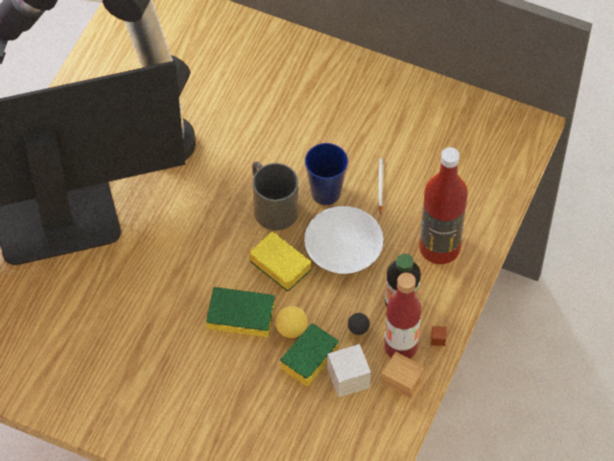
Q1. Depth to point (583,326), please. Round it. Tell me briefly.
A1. About 4.1 metres from the camera.

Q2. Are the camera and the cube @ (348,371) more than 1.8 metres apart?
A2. yes

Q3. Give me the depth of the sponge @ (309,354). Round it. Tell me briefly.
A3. Somewhere near 3.4 metres.

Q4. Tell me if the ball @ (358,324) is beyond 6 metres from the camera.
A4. no

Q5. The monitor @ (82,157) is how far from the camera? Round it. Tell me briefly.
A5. 3.4 metres from the camera.

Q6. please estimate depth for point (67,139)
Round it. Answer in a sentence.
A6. Point (67,139) sits about 3.4 metres away.

